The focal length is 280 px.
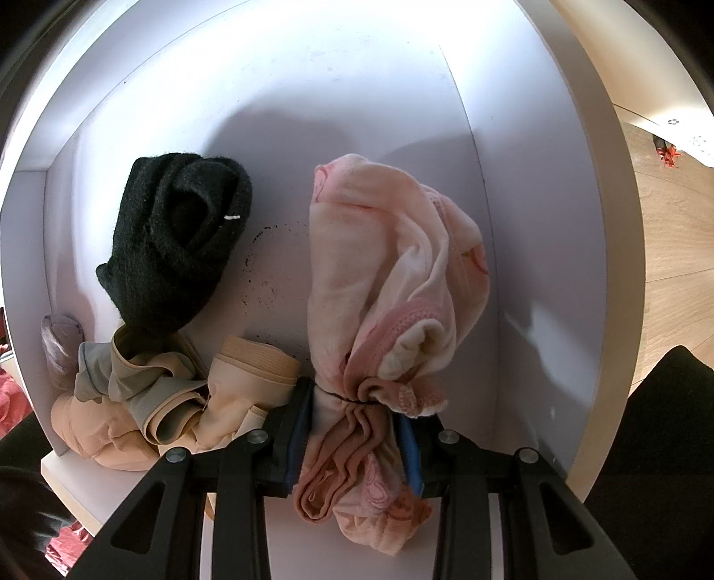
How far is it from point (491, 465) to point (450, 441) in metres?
0.016

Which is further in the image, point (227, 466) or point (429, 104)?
point (429, 104)

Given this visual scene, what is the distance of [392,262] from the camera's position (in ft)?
0.281

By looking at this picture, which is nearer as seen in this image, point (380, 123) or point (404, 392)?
point (404, 392)

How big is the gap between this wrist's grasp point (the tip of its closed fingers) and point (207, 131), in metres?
0.178

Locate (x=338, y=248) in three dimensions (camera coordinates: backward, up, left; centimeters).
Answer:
(-8.4, 1.8, 0.5)

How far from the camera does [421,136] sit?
11.6 centimetres

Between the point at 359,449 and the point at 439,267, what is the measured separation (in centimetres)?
7.1

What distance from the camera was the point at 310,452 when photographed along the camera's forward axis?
94mm

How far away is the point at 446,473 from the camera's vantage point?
65 mm

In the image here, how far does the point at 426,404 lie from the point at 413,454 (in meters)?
0.017

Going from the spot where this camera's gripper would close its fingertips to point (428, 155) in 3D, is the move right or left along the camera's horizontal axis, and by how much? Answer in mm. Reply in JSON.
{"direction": "right", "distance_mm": 35}

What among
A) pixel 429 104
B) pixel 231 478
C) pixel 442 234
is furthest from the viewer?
pixel 429 104

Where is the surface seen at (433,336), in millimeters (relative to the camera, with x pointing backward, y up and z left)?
(-80, -9, -24)

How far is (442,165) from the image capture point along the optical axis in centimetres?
11.7

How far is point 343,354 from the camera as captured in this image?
8.8 cm

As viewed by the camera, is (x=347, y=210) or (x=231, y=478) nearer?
(x=231, y=478)

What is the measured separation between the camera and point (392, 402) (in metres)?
0.083

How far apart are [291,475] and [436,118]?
0.165 m

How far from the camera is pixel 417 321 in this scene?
78 mm

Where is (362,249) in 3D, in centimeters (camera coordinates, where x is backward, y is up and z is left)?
(-8.4, 1.8, -0.2)

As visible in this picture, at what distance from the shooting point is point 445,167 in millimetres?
117

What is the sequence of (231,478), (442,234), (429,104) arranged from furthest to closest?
(429,104), (442,234), (231,478)

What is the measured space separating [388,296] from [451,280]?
2.3cm

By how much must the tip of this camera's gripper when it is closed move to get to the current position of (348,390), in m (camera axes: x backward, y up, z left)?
(0.042, 0.009, 0.003)
